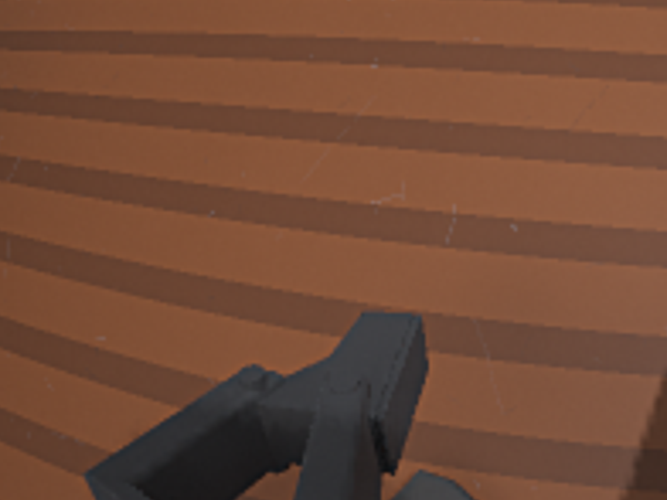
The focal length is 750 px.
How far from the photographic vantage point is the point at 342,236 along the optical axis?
0.189m

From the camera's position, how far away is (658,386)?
148mm

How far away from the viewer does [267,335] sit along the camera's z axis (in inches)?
7.35

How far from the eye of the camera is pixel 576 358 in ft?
0.516

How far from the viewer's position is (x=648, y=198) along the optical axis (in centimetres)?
16.4

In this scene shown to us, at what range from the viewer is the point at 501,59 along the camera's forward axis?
0.633 ft

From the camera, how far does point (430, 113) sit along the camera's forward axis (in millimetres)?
194

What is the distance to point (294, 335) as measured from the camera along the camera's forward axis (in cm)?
18.4

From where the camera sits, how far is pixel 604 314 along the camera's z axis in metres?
0.158
